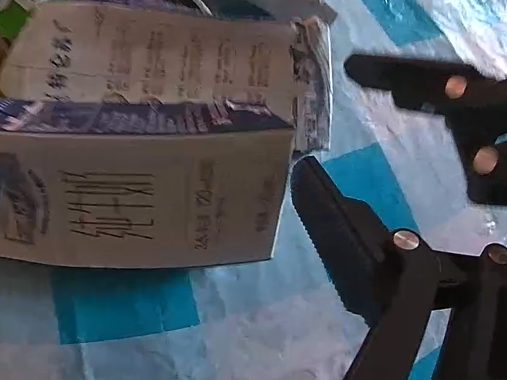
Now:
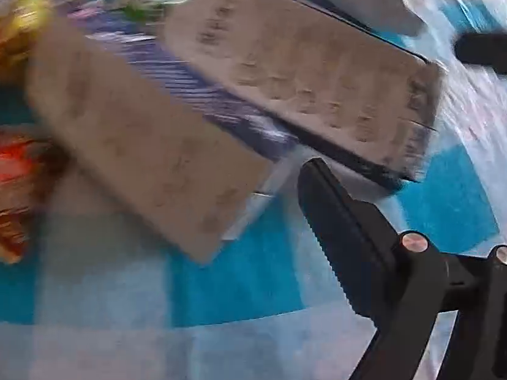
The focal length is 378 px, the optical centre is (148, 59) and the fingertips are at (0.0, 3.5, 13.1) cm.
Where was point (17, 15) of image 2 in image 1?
out of view
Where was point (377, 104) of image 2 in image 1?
[261, 88]
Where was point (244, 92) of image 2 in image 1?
[103, 94]
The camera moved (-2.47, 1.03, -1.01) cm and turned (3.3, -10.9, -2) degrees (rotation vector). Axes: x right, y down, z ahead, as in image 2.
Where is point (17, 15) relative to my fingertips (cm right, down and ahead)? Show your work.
Same point in image 1: out of view, so can't triangulate
Estimated depth ≈ 20.4 cm
Right of the camera ≈ -7.4 cm
Down from the camera ≈ -2.5 cm
Offset = (right, down, depth) - fingertips = (-7.4, -2.5, 20.4) - (0.0, 3.5, 13.1) = (-7.4, -6.0, 7.3) cm
Would the fingertips close on that exact spot? no
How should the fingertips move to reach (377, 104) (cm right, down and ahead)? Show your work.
Same point in image 1: (261, 88)
Lens distortion: too large to triangulate
Estimated depth ≈ 14.2 cm
Right of the camera ≈ 10.0 cm
Down from the camera ≈ 2.0 cm
Offset = (right, down, depth) - fingertips = (10.0, 2.0, 14.2) - (0.0, 3.5, 13.1) = (10.0, -1.5, 1.1) cm
Would the fingertips close on that exact spot? no
